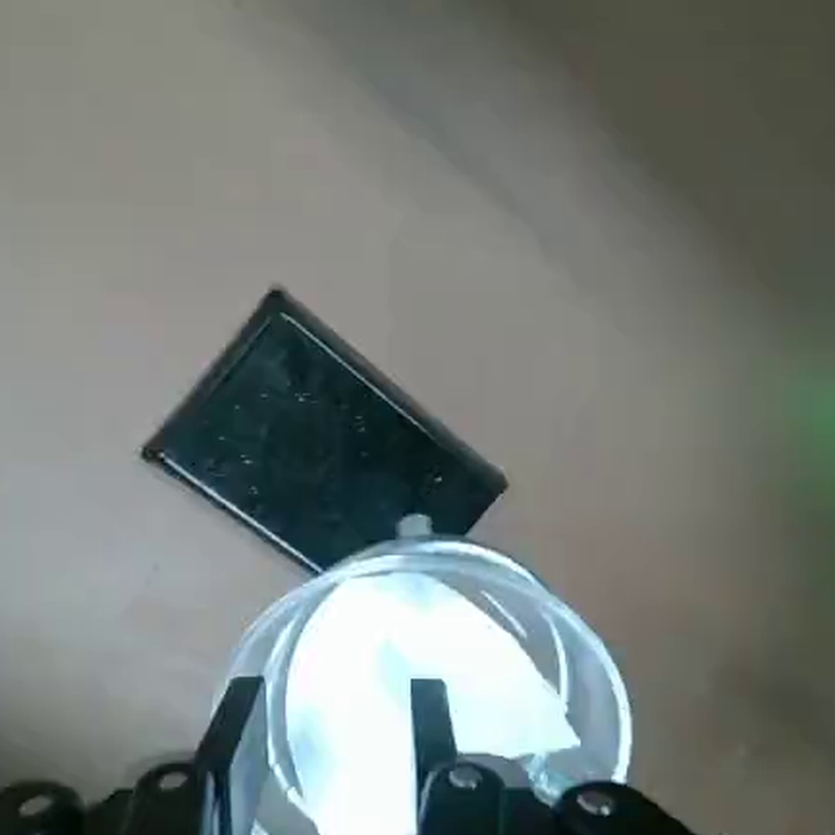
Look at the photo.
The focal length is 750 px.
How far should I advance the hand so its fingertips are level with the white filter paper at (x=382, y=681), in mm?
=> 19
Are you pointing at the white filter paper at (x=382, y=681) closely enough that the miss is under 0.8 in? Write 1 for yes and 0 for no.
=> 1
